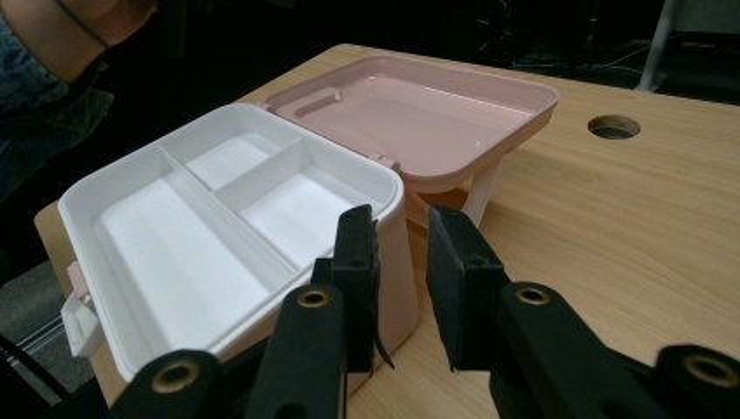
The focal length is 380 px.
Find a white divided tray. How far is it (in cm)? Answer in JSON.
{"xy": [384, 187], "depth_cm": 22.0}
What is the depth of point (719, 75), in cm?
151.1
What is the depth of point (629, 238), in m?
0.307
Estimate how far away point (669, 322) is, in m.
0.254
